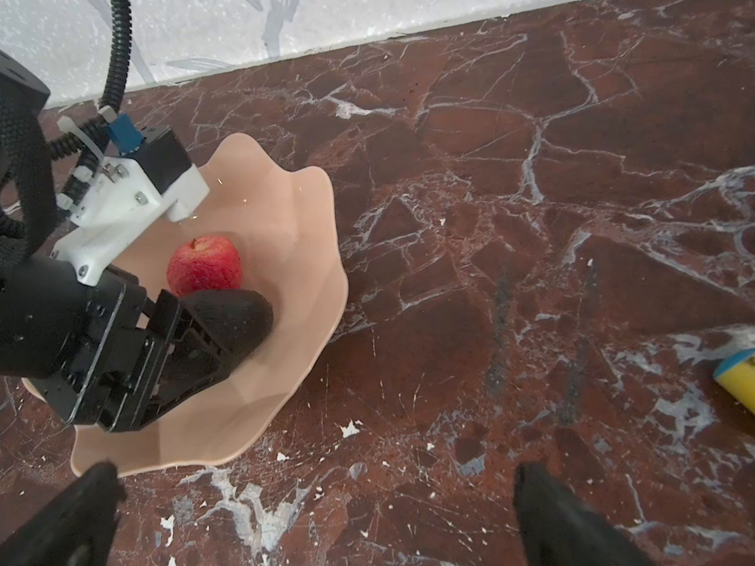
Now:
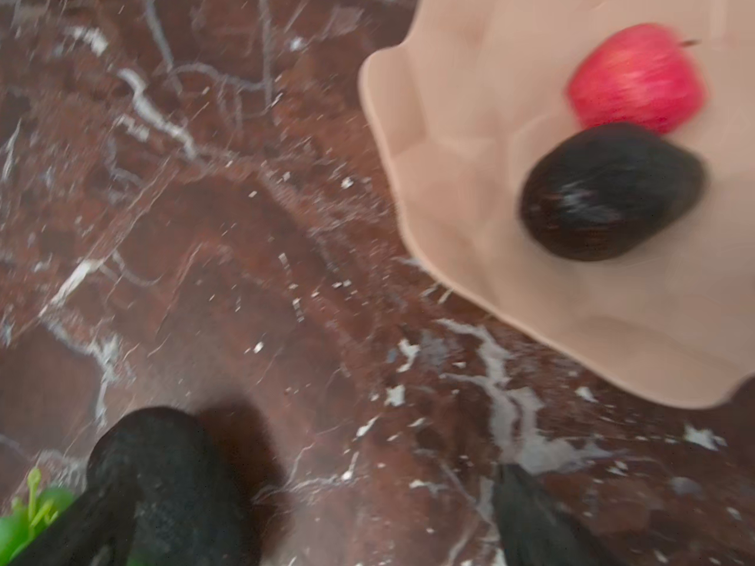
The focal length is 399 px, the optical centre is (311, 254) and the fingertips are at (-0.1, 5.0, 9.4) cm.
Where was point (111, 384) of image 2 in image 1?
out of view
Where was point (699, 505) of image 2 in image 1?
[367, 476]
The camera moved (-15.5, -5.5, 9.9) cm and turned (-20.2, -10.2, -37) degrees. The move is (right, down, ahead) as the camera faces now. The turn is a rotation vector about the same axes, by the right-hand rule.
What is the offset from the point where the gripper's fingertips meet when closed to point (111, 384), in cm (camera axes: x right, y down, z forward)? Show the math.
In image 1: out of view, so can't triangulate
Depth ≈ 24.8 cm
Right of the camera ≈ -12.4 cm
Down from the camera ≈ 7.6 cm
From the fingertips = (right, down, depth) - fingertips = (-12.4, 7.6, 24.8) - (-0.1, 5.0, 9.4) = (-12.3, 2.6, 15.4) cm
Between the fingers? no
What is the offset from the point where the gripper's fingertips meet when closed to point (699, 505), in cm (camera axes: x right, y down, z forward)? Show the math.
In image 1: (367, 476)
Lens distortion: small
With the camera's turn undone = (367, 476) rotated by (20.2, 10.2, 37) degrees = (336, 337)
Disparity in x = 336 - 699 = -363 px
Pixels from centre = 336 - 311 = 25 px
Depth = (focal length × move right - pixels from centre × move ahead) / disparity = (399 × (-15.5) - 25 × 9.9) / (-363) = (-6184.5 - 247.5) / (-363) = -6432 / (-363) = 17.7 cm
Right of the camera ≈ 17.3 cm
Down from the camera ≈ 10.4 cm
From the fingertips = (right, down, depth) - fingertips = (17.3, 10.4, 17.7) - (-0.1, 5.0, 9.4) = (17.4, 5.4, 8.3) cm
Between the fingers? no
